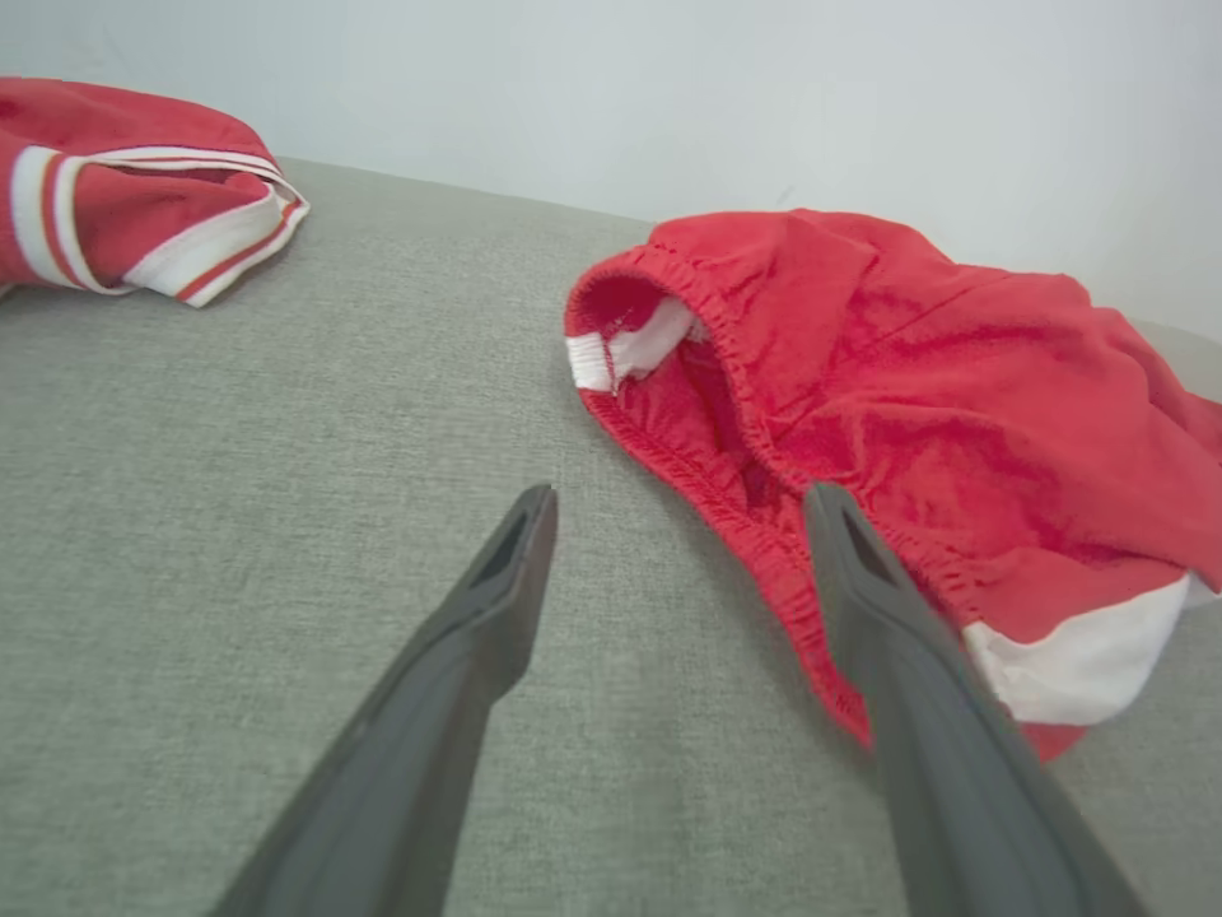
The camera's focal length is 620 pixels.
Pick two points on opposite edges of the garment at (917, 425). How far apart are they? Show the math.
Actual size ≈ 20.4 cm
Edges: (710, 216), (1154, 663)
Apparent size = √((1154 - 710)² + (663 - 216)²) = 630 px
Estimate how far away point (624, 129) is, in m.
0.545
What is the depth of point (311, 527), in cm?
17.1
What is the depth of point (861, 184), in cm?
60.1
